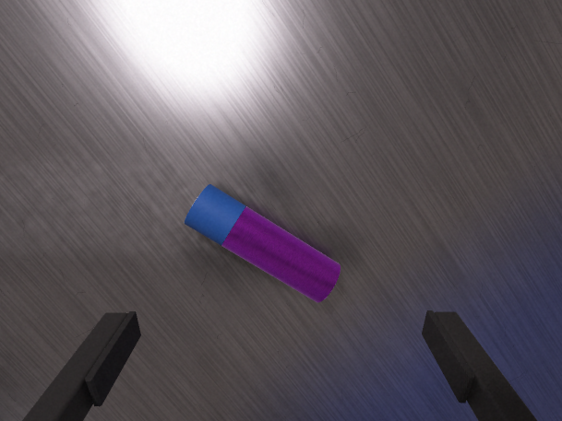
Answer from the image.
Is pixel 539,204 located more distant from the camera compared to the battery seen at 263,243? yes
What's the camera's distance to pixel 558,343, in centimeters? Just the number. 17
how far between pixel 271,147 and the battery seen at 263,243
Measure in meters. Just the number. 0.05
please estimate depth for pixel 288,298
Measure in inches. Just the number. 6
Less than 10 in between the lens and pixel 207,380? yes
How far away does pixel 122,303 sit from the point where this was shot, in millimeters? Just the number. 155
